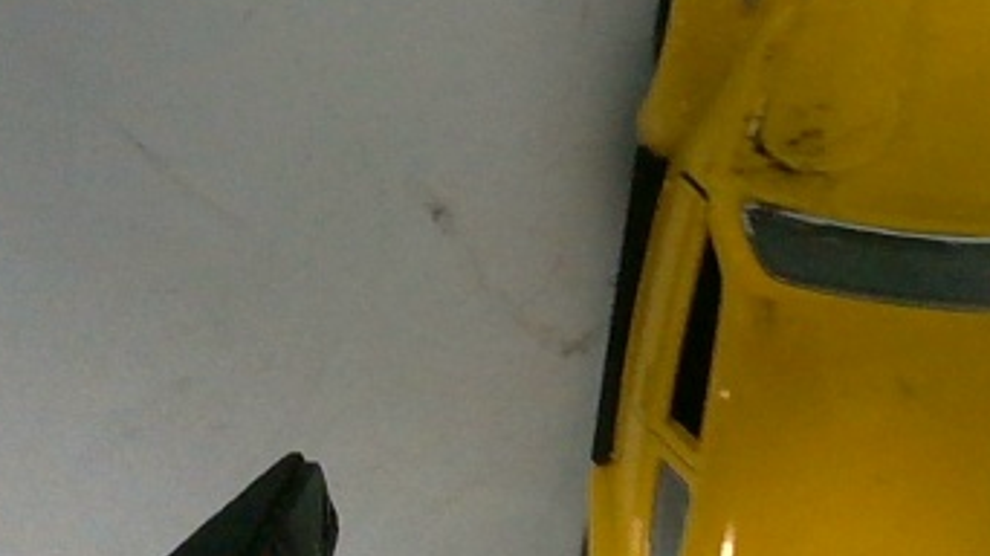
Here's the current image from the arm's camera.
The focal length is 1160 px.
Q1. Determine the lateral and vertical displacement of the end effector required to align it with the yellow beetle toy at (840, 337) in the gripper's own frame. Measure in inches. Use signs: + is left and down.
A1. (-0.3, -0.3)

